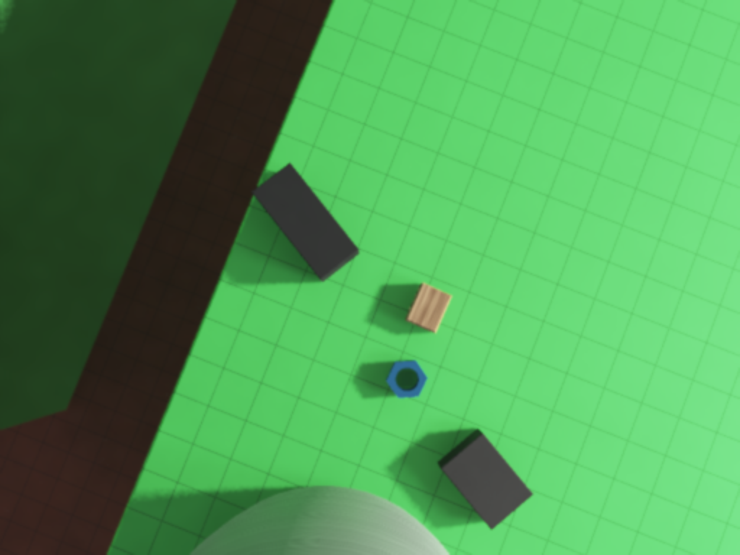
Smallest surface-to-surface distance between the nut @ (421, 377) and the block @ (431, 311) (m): 0.02
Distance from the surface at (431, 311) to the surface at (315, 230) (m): 0.10
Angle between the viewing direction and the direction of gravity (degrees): 3
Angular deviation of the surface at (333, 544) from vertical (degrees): 0
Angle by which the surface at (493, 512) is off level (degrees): 0
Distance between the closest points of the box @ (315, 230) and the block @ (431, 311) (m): 0.05
